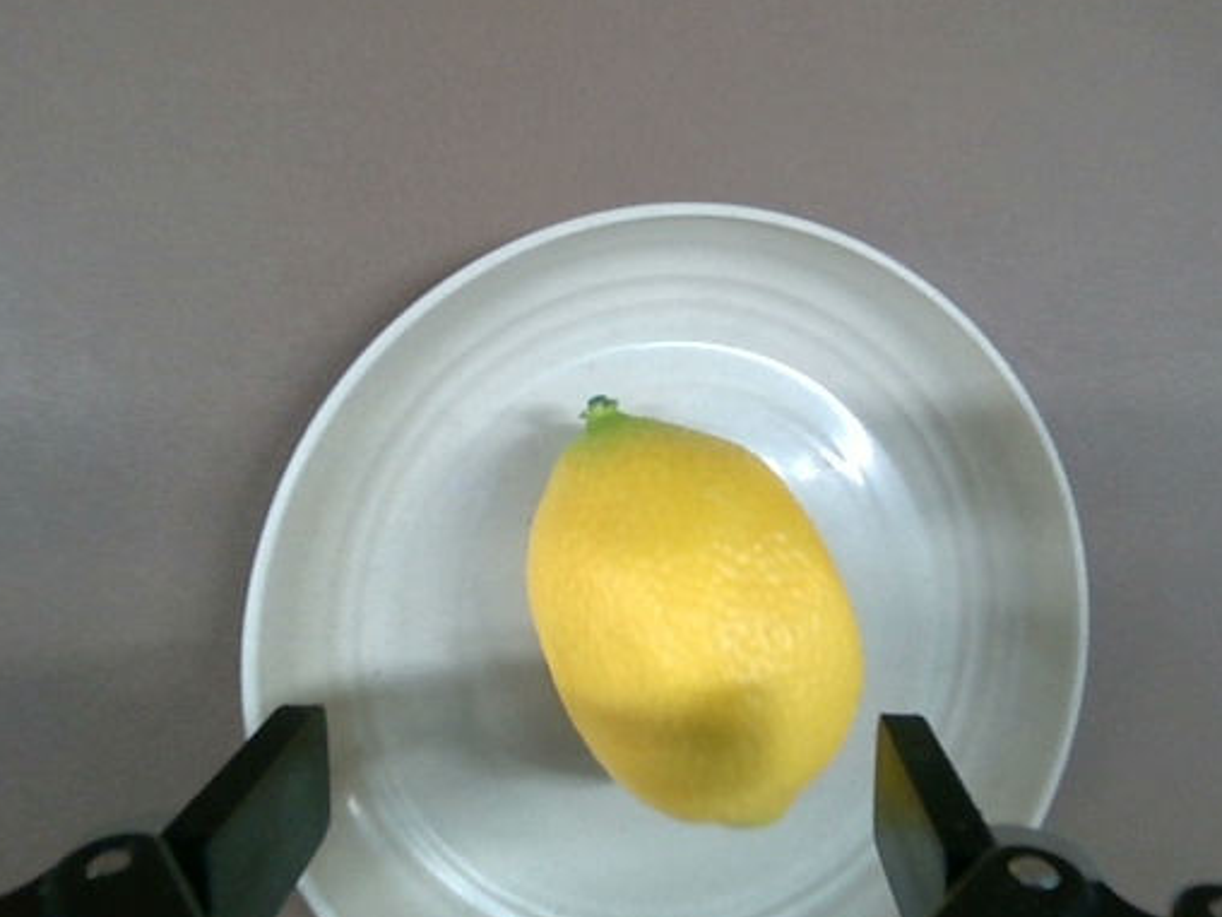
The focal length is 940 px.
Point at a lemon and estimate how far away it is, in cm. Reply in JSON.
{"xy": [693, 622], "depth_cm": 16.7}
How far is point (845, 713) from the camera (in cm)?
17.6
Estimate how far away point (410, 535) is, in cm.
20.9
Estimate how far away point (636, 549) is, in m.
0.17
